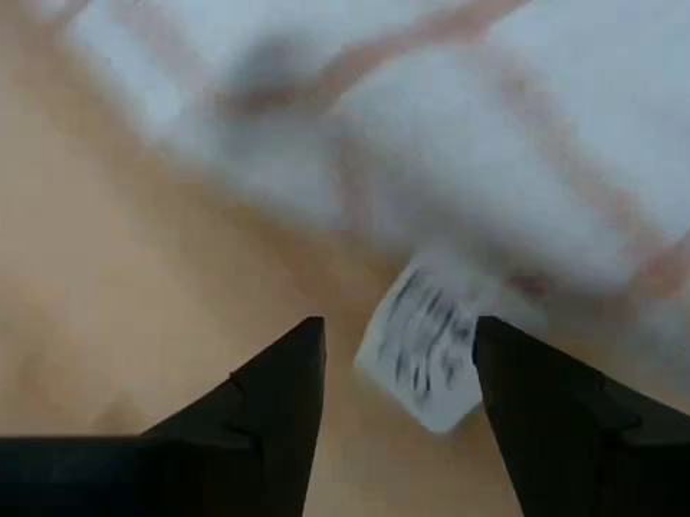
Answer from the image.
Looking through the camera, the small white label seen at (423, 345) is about 5 inches away.
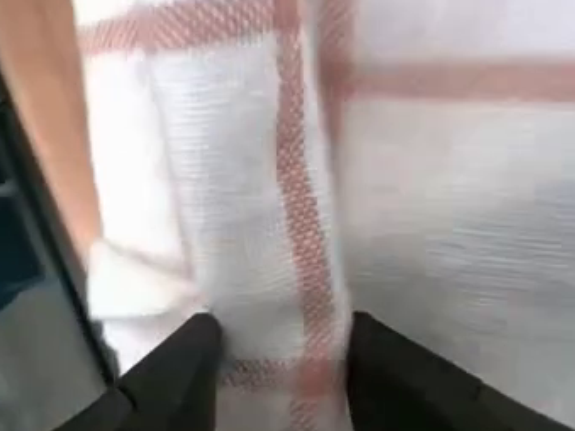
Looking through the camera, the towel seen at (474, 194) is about 4 inches away.
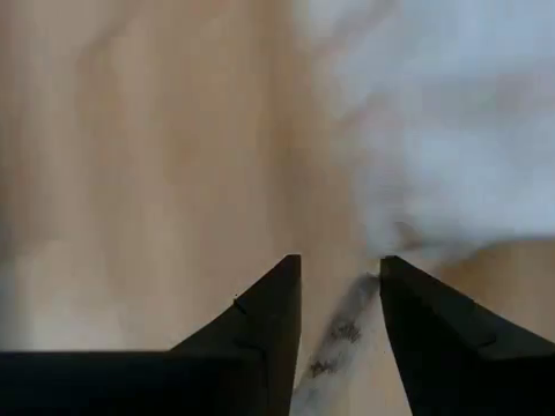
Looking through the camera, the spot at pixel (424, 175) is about 6 inches away.
